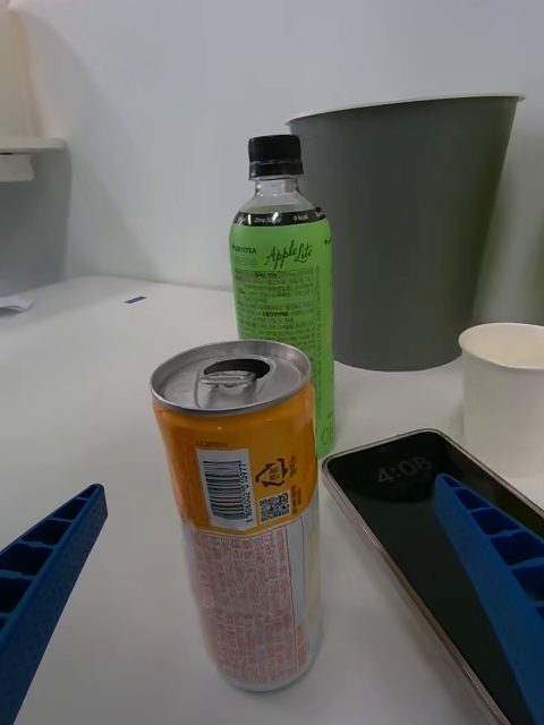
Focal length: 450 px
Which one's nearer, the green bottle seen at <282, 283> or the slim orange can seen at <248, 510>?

It's the slim orange can.

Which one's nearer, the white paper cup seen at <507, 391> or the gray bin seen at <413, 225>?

It's the white paper cup.

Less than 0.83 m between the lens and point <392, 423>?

Yes.

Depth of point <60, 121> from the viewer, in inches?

Somewhere near 33.3 in.

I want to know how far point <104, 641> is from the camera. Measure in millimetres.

I'd say 202 mm.

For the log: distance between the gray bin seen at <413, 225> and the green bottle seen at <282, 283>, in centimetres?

My estimate is 16.9 cm.

